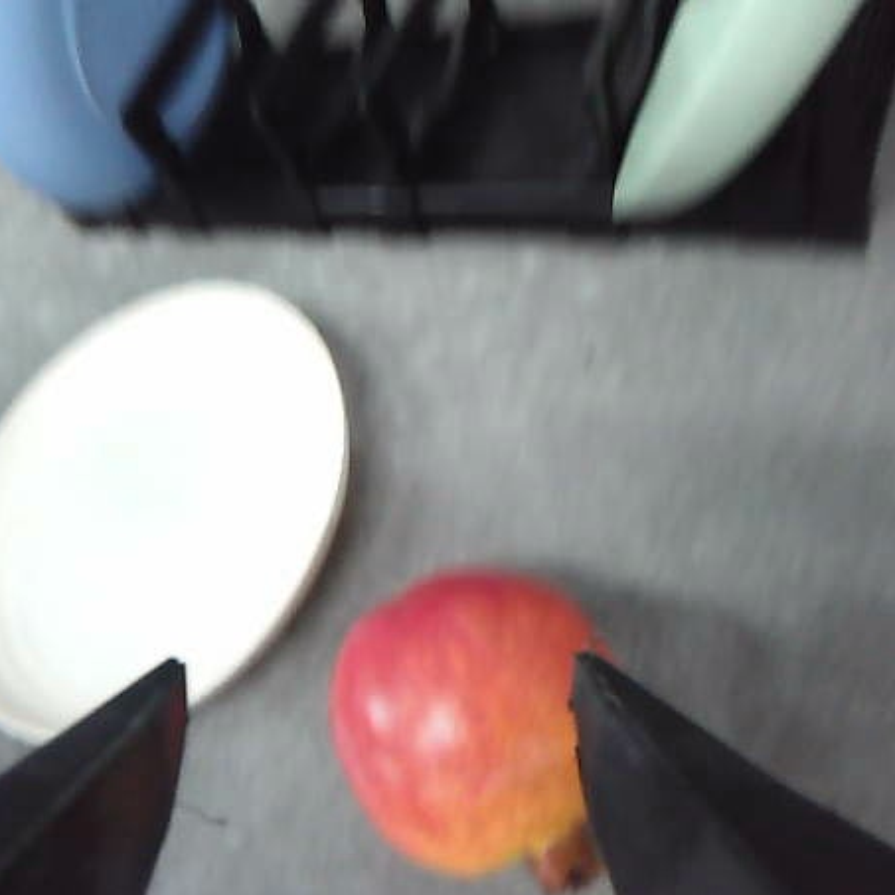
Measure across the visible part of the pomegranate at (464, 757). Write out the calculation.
True span: about 7.4 cm
Edges: (458, 875), (474, 571)
Apparent span = sqrt((474 - 458)^2 + (875 - 571)^2) = 304 px
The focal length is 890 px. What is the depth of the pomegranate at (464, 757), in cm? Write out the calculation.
Distance from the camera = focal length * true span / apparent span = 890 * 7.4 / 304 = 21.7 cm
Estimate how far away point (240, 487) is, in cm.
36.5
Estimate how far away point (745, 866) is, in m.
0.076
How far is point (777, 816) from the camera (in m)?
0.082
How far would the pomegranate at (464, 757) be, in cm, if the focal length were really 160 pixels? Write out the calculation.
Distance from the camera = focal length * true span / apparent span = 160 * 7.4 / 304 = 3.9 cm
